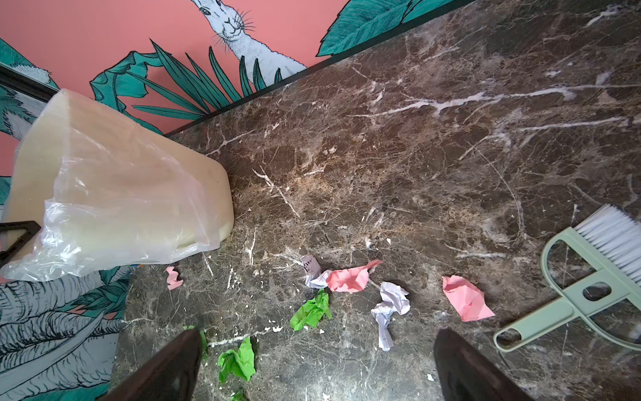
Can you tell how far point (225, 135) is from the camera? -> It's 58.6 cm away.
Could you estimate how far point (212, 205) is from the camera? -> I'd say 41.8 cm.
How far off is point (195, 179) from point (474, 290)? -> Looks like 42.1 cm.
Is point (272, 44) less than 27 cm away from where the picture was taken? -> no
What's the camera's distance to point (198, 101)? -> It's 63.7 cm away.
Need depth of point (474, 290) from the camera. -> 26.1 cm.
